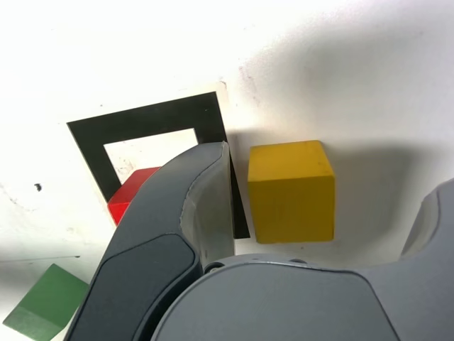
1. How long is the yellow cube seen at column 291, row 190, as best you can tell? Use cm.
roughly 5.5 centimetres
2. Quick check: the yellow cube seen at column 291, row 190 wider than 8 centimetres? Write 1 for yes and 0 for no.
0
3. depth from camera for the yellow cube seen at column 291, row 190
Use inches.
roughly 5.0 inches
